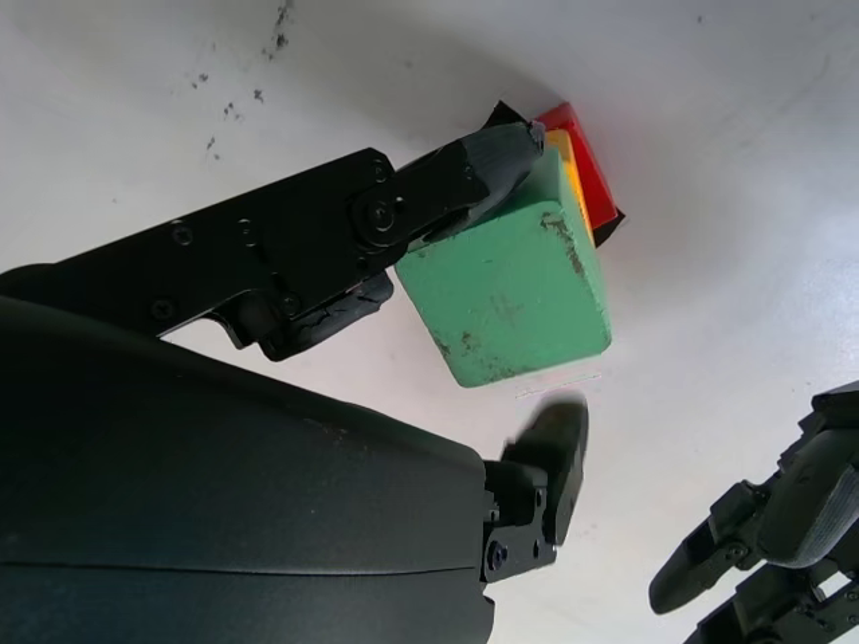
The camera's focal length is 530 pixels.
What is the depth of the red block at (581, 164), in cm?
24.2
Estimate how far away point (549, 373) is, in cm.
33.7
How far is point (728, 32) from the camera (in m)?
0.225
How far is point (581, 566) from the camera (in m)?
0.433
